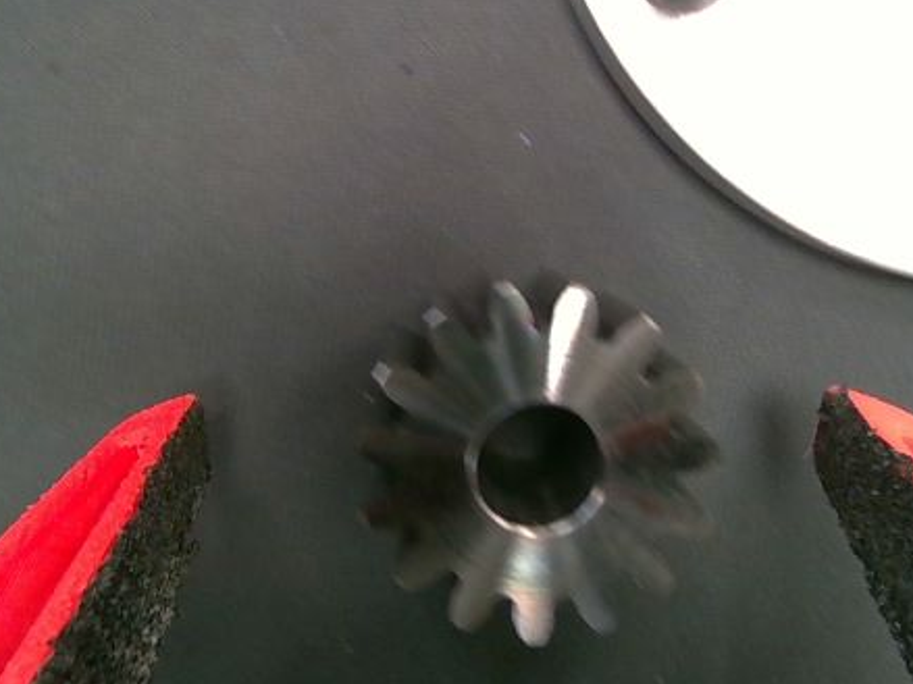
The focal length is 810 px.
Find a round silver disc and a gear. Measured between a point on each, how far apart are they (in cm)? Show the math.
Round silver disc: at (887, 86), depth: about 10.8 cm
Gear: at (535, 452), depth: about 10.1 cm
Gap in the image plane: about 6.8 cm
Depth gap = 10.8 - 10.1 = 0.7 cm
Distance = sqrt(gap in the image plane^2 + depth gap^2) = sqrt(6.8^2 + 0.7^2) = 6.8 cm
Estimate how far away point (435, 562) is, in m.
0.09
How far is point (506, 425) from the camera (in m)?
0.10
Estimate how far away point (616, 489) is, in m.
0.09
